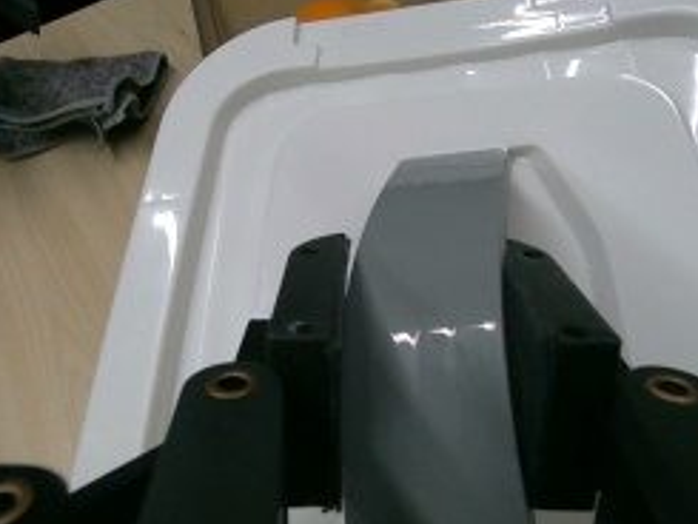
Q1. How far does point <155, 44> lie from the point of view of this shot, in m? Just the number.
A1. 0.555

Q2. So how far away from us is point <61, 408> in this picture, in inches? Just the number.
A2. 13.5

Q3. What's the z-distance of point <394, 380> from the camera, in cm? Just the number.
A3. 7.7

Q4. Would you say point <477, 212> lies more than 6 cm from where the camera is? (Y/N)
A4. Y

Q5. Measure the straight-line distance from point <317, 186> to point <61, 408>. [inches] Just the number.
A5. 10.1

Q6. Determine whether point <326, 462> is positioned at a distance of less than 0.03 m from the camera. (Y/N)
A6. N

